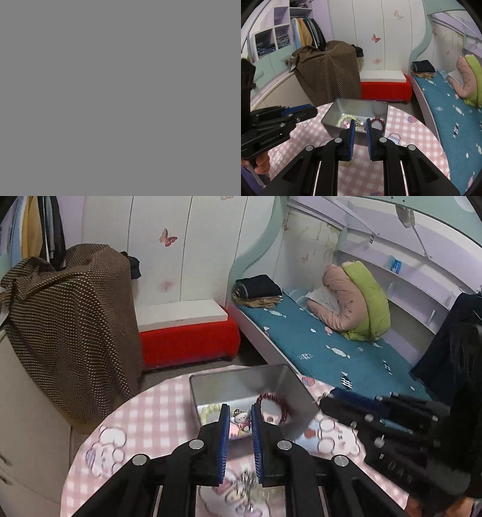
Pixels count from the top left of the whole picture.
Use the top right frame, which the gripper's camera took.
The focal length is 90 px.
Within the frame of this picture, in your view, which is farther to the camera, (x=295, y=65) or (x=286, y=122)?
(x=295, y=65)

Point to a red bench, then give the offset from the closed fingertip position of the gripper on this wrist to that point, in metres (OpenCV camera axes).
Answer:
[385,89], offset (0.335, -0.183, 1.047)

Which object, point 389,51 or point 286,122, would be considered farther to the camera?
point 389,51

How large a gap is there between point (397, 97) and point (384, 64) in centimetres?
53.0

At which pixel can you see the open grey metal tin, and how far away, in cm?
(329,112), 23.5 cm

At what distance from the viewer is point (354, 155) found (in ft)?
0.643

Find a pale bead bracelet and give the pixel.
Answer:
[345, 117]

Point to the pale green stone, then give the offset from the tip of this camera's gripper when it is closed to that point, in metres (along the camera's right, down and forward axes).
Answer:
[343, 163], offset (-0.039, 0.109, 0.047)

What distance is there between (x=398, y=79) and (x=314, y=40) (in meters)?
1.221

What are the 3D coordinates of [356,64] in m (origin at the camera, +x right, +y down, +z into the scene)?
(-0.042, -0.404, 1.017)

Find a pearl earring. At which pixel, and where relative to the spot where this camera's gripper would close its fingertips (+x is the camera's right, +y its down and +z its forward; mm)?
(362,124), offset (6, 33, 134)

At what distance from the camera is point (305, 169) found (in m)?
0.042

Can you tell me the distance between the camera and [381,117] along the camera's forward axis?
0.264m

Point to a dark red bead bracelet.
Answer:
(378, 120)

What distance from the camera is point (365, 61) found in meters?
1.355

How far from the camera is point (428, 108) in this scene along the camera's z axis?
0.657 m

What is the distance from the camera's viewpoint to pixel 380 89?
1.203 m

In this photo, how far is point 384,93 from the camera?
121.7cm

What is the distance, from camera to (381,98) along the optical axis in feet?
4.236

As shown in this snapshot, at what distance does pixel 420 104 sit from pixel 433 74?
0.538m

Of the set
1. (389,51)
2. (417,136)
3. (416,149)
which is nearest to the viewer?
(416,149)

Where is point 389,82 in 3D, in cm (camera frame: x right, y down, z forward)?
(38.1, -23.2, 114.1)

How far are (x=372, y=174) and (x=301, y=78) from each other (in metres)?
1.002
